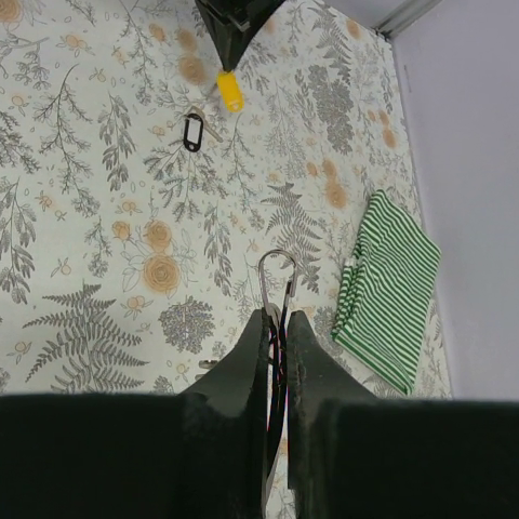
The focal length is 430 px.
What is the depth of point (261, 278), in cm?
49.8
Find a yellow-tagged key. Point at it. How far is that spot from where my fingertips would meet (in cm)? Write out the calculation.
Where the fingertips would meet: pixel (280, 317), depth ≈ 14.9 cm
Yellow-tagged key: pixel (231, 96), depth ≈ 49.3 cm
Forward = object depth − fingertip depth = 49.3 − 14.9 = 34.4 cm
Right of the fingertips ≈ -5.9 cm
Down from the fingertips ≈ -21.4 cm
Straight-line distance = √(forward² + right² + down²) = √(34.4² + (-5.9)² + (-21.4)²) = 40.9 cm
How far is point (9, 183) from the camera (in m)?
0.360
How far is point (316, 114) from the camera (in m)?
0.653
